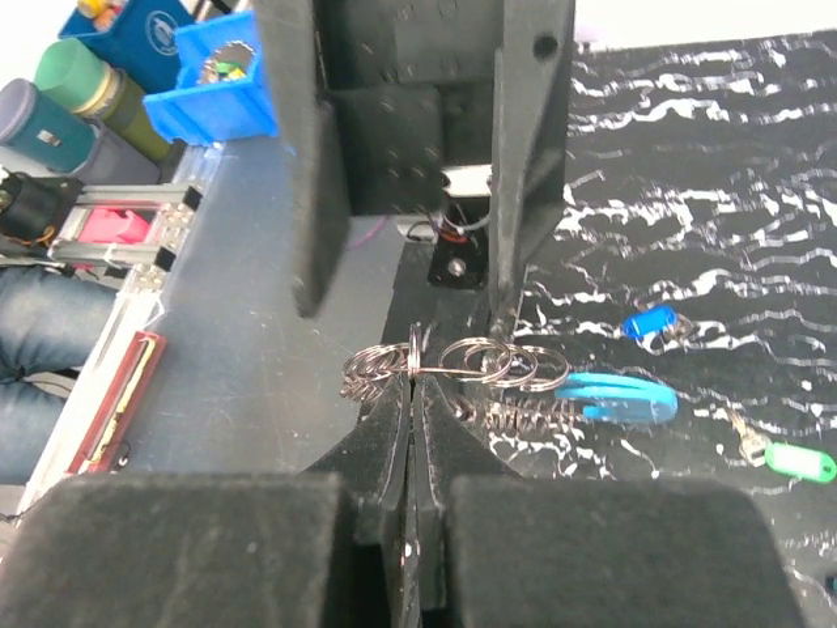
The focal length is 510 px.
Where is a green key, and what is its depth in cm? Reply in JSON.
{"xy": [794, 461], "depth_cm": 41.0}
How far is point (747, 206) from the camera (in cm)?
50.7
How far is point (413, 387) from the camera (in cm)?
13.2
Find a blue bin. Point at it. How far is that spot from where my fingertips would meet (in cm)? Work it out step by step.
Where the fingertips would meet: at (414, 387), depth ≈ 14.9 cm
Blue bin: at (216, 111), depth ≈ 77.3 cm
Forward = object depth − fingertip depth = 77.3 − 14.9 = 62.4 cm
Right of the fingertips ≈ -30.6 cm
Down from the fingertips ≈ -33.4 cm
Total distance = √(forward² + right² + down²) = √(62.4² + (-30.6)² + (-33.4)²) = 77.1 cm
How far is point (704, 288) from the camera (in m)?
0.491
